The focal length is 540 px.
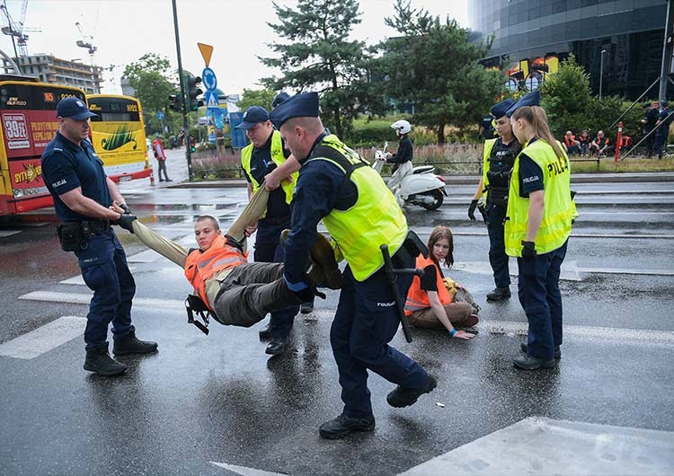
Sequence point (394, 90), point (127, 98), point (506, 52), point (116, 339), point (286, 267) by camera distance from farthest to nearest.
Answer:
1. point (506, 52)
2. point (394, 90)
3. point (127, 98)
4. point (116, 339)
5. point (286, 267)

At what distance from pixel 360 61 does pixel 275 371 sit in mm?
24568

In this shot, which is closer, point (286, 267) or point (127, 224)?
point (286, 267)

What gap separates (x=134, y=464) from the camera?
3.18 m

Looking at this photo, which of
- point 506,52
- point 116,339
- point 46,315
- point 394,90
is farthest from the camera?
point 506,52

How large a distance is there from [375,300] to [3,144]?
11510 millimetres

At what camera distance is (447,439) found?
3.24 m

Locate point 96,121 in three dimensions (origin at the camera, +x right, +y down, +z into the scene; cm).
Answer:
(-795, -385, 1784)

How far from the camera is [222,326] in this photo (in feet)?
17.6

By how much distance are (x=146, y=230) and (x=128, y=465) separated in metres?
2.06

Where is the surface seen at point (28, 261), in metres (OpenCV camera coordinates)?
(-5.03, 0.39, 8.80)

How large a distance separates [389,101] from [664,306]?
2388cm

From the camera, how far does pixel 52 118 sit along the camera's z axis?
42.4 ft

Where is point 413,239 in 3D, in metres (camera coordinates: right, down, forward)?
(0.45, 0.01, 3.15)

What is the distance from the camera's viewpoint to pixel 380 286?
10.2 ft

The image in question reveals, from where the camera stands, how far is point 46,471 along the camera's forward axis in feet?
10.4

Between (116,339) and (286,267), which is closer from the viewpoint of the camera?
(286,267)

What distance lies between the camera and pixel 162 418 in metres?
3.71

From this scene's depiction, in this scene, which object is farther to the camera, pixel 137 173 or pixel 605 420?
pixel 137 173

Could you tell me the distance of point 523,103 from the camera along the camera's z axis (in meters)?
4.24

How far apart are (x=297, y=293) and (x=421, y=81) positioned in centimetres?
2478

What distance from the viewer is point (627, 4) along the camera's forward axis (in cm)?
4416

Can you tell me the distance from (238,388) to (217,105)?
18867 millimetres
